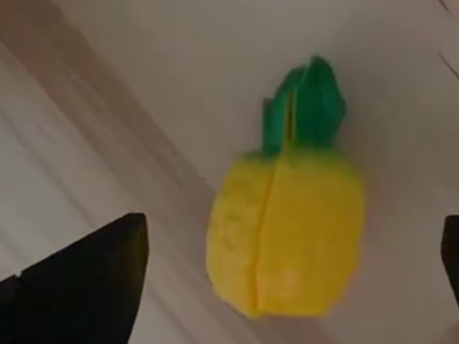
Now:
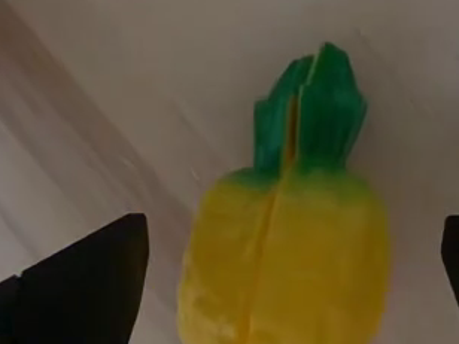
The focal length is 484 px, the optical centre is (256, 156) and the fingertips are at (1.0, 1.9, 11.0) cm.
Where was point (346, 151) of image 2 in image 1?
[331, 136]
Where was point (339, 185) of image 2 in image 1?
[325, 161]
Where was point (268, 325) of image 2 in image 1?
[273, 261]
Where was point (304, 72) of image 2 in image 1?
[299, 78]
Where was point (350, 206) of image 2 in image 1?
[335, 175]
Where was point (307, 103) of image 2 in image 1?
[301, 102]
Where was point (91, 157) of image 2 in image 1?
[137, 146]
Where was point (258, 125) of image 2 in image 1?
[264, 114]
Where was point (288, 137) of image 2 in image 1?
[286, 126]
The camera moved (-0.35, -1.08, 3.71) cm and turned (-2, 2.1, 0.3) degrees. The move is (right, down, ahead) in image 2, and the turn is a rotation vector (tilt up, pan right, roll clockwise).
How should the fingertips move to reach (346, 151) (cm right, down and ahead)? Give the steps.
Match in image 1: (331, 136)
Lens distortion: small
With the camera's turn undone = (331, 136) rotated by (2, -2.1, -0.3) degrees = (313, 119)
Parallax in x = 313 - 346 = -33 px
Pixels from centre = 313 - 256 = 57 px
Depth = (focal length * move right - pixels from centre * move ahead) / parallax = (484 * (-0.35) - 57 * 3.71) / (-33) = (-169.4 - 211.47) / (-33) = -380.87 / (-33) = 11.5 cm
Right of the camera = (x - centre x) * depth / focal length = (346 - 256) * 11.5 / 484 = 2.1 cm
Down from the camera = (y - centre y) * depth / focal length = (151 - 156) * 11.5 / 484 = -0.1 cm
From the fingertips = (right, down, depth) - fingertips = (2.1, -0.1, 11.5) - (1.0, 1.9, 11.0) = (1.1, -2.0, 0.5) cm
Would the fingertips close on that exact spot? maybe
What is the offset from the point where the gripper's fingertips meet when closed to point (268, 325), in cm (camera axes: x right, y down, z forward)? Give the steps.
Match in image 1: (273, 261)
Lens distortion: small
With the camera's turn undone = (273, 261) rotated by (2, -2.1, -0.3) degrees = (256, 243)
Parallax in y = 243 - 325 = -82 px
Pixels from centre = 243 - 156 = 87 px
Depth = (focal length * move down - pixels from centre * move ahead) / parallax = (484 * (-1.08) - 87 * 3.71) / (-82) = (-522.72 - 322.77) / (-82) = -845.49 / (-82) = 10.3 cm
Right of the camera = (x - centre x) * depth / focal length = (268 - 256) * 10.3 / 484 = 0.3 cm
Down from the camera = (y - centre y) * depth / focal length = (325 - 156) * 10.3 / 484 = 3.6 cm
From the fingertips = (right, down, depth) - fingertips = (0.3, 3.6, 10.3) - (1.0, 1.9, 11.0) = (-0.7, 1.7, -0.7) cm
Would the fingertips close on that exact spot? maybe
